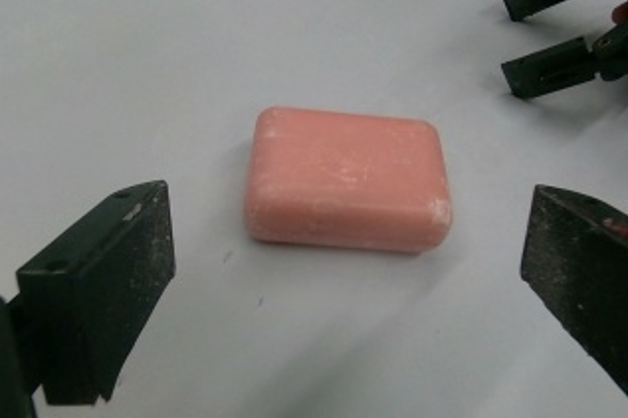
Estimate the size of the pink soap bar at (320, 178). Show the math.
Physical span ≈ 7.3 cm
Edge pixels: (250, 171), (449, 191)
Apparent span = √((449 - 250)² + (191 - 171)²) = 200 px
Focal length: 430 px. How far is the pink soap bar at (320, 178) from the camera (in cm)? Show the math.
Distance from the camera = focal length · physical span / apparent span = 430 · 7.3 / 200 = 15.7 cm
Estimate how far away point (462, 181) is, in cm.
19.8
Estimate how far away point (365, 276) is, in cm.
16.5
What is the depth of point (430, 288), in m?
0.17
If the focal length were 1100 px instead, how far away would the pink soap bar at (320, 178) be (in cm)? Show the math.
Distance from the camera = focal length · physical span / apparent span = 1100 · 7.3 / 200 = 40.1 cm
